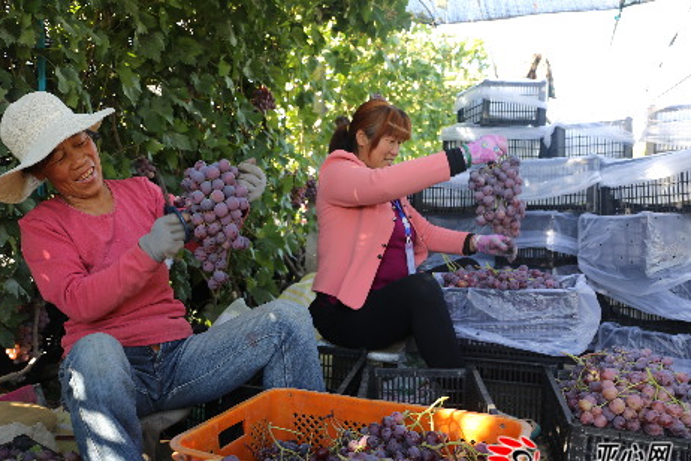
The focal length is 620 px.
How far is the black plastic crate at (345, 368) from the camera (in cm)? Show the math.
Edges: (342, 348), (342, 394)
True size ≈ 19.4 cm
Size in pixels = 394 - 348 = 46 px
Depth = focal length · true size / size in pixels = 620 · 19.4 / 46 = 261.5 cm
